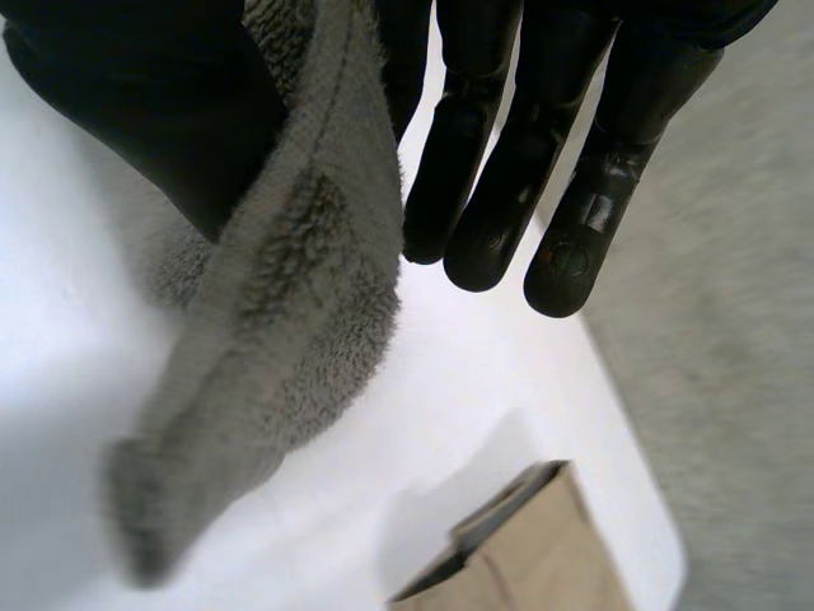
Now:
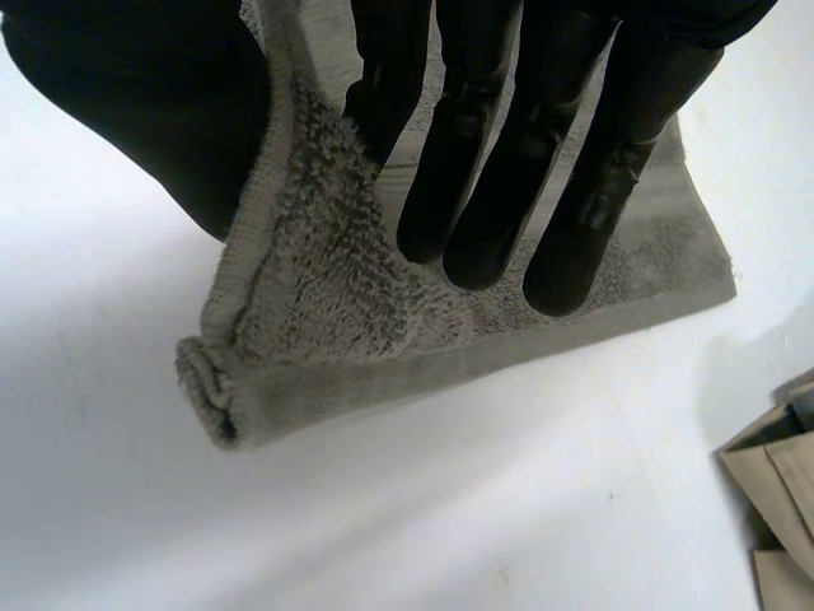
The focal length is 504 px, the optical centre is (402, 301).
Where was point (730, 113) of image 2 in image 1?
[432, 289]
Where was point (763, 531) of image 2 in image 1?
out of view
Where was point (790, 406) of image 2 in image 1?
[461, 543]
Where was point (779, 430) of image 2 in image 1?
[449, 568]
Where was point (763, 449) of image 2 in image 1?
[418, 596]
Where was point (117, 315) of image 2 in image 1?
out of view
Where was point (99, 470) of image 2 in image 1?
out of view
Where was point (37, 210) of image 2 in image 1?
out of view
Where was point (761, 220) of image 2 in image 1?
[452, 378]
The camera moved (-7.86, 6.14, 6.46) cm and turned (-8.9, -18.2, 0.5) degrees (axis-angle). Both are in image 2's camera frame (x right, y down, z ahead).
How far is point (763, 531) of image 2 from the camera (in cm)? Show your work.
Same point in image 1: out of view, so can't triangulate
Depth ≈ 29.4 cm
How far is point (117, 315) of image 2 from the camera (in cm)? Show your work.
Same point in image 1: out of view, so can't triangulate
Depth ≈ 19.2 cm
